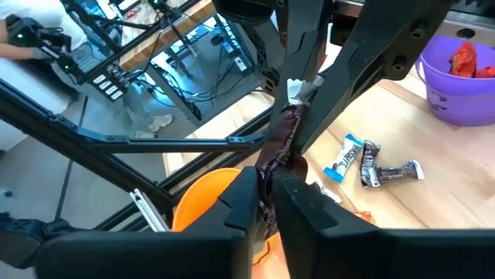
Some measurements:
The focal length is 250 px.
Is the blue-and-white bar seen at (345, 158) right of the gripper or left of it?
Right

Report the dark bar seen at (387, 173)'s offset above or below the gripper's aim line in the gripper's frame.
Down: 13.0 centimeters

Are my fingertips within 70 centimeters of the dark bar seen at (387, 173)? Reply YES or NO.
YES

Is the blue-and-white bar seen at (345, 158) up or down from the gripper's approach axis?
Down

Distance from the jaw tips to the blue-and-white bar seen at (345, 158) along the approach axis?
Approx. 29.5 centimeters

